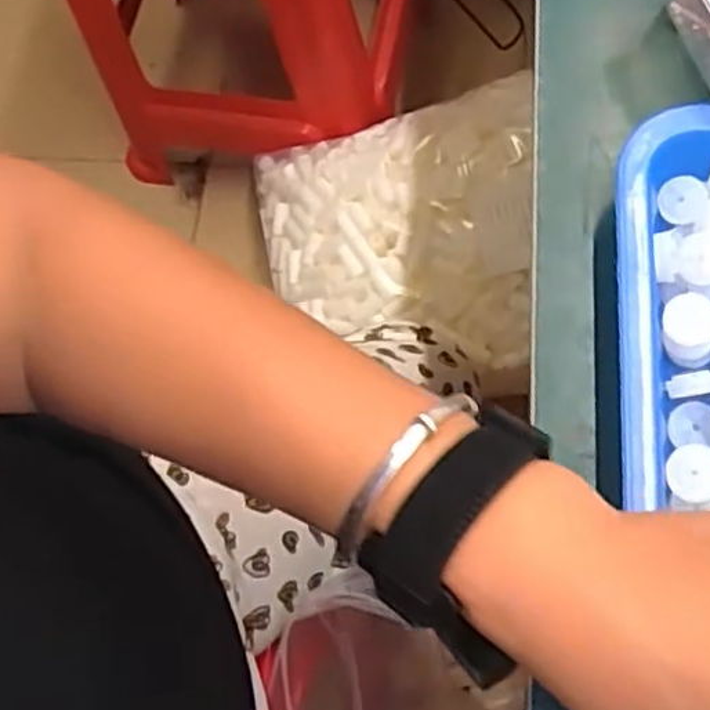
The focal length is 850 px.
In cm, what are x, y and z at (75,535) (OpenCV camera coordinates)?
(-14.1, 9.2, 46.0)

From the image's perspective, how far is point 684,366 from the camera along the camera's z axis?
1.068 ft

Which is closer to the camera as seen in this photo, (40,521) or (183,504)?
(40,521)

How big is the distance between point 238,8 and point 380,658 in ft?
3.614

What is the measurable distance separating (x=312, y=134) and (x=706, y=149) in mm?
829

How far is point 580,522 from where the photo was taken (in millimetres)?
249

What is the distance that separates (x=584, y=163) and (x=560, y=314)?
3.03 inches

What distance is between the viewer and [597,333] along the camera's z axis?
0.352 metres

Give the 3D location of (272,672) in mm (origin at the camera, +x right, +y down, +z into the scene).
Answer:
(-50, 204, 564)

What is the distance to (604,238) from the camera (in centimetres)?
37.3

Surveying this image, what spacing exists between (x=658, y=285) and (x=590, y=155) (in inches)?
3.29

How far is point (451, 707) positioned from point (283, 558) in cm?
34.3

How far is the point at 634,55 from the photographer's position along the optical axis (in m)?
0.409

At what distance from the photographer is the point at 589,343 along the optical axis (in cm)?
35.4

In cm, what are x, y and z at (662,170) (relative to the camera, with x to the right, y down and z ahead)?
(13.4, -8.1, 35.1)

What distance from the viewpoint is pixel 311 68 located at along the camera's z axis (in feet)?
3.676

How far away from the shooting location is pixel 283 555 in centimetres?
55.0

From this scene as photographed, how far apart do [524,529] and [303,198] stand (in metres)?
0.863

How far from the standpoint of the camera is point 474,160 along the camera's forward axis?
961 mm
